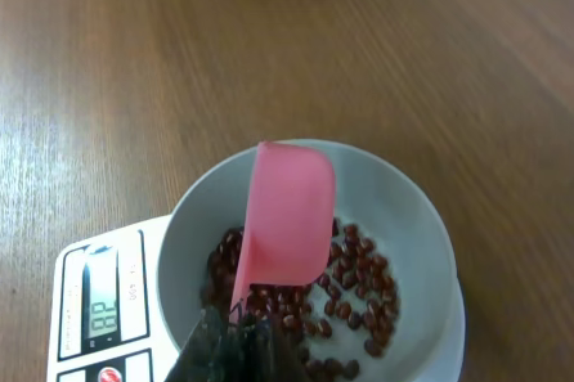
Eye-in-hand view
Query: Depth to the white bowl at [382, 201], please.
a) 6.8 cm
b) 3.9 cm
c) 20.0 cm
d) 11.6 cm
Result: c) 20.0 cm
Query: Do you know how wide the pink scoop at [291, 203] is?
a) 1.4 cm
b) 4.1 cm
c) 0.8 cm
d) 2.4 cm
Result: d) 2.4 cm
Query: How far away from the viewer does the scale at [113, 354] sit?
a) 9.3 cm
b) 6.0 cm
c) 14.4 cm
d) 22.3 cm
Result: d) 22.3 cm
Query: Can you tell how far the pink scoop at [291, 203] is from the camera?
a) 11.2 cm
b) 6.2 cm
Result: a) 11.2 cm
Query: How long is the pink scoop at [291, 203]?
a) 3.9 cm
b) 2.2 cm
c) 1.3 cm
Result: a) 3.9 cm
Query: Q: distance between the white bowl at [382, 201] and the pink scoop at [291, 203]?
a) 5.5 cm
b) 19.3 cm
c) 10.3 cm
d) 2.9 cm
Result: c) 10.3 cm
